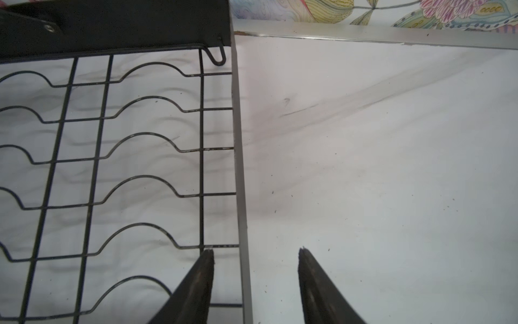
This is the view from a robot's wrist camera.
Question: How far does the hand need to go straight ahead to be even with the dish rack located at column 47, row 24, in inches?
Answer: About 4.7 in along the axis.

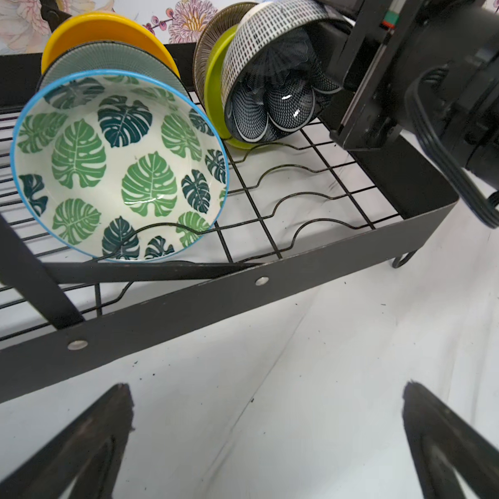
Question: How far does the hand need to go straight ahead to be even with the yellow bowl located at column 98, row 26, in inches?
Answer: About 8.1 in along the axis.

